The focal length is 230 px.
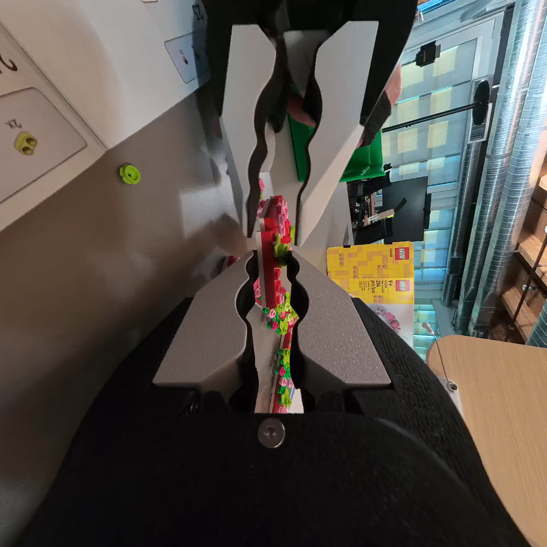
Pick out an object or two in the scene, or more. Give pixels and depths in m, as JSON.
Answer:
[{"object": "adjoining stretch", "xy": [267, 266], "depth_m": 0.136}, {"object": "grey table", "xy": [89, 296], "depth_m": 0.085}, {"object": "yellow lego box", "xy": [370, 275], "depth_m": 0.400}]

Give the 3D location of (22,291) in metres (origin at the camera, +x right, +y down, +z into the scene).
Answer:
(-0.075, 0.005, 0.069)

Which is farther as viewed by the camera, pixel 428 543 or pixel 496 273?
pixel 496 273

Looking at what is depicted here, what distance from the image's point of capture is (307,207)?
118mm

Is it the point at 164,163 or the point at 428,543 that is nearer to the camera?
the point at 428,543

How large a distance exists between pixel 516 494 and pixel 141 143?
0.454 m

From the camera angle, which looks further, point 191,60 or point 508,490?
point 508,490

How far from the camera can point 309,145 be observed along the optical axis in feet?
0.364

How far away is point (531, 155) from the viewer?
132.74 inches

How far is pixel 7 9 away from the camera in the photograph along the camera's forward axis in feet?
0.219

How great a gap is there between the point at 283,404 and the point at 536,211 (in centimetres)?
602.5

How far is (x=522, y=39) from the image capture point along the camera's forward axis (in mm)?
3074

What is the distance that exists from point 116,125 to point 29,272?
65 millimetres

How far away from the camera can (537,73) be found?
120.17 inches

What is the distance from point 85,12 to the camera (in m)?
0.084

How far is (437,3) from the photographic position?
3.554 metres

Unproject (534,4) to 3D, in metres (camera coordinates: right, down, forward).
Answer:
(3.266, -3.373, 2.874)

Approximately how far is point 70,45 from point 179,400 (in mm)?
124
